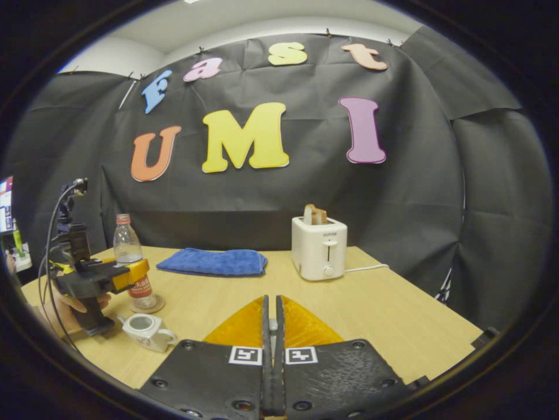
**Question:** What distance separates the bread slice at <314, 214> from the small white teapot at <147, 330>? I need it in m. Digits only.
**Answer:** 0.527

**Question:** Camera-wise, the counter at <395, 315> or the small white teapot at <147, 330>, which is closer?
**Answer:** small white teapot

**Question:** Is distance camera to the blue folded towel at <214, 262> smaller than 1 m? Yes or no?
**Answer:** Yes.

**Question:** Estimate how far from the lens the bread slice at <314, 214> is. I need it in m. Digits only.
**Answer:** 0.569

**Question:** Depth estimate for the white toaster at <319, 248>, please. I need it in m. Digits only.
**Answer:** 0.474

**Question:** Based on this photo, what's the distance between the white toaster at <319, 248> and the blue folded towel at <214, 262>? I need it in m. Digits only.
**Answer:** 0.348

